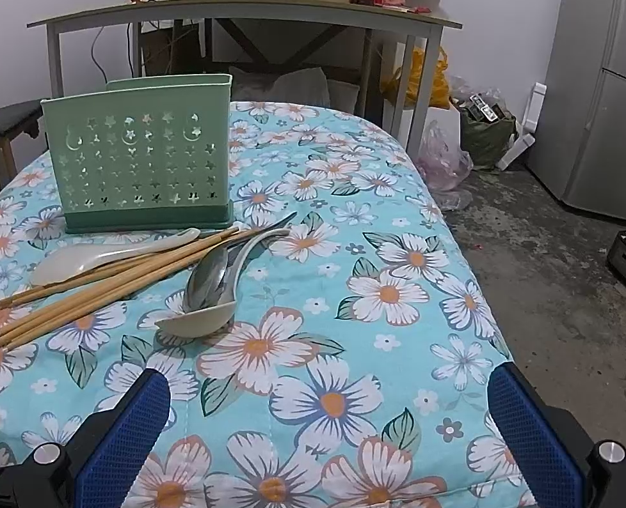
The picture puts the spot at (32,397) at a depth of 0.198m.
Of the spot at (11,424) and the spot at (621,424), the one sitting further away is the spot at (621,424).
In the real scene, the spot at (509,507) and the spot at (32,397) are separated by 0.315m, point to point.
